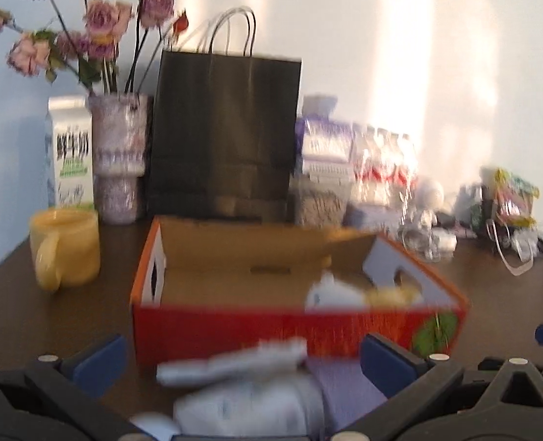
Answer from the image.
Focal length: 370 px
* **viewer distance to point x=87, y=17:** 17.4 inches
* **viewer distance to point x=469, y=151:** 34.0 inches
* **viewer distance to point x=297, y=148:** 25.7 inches
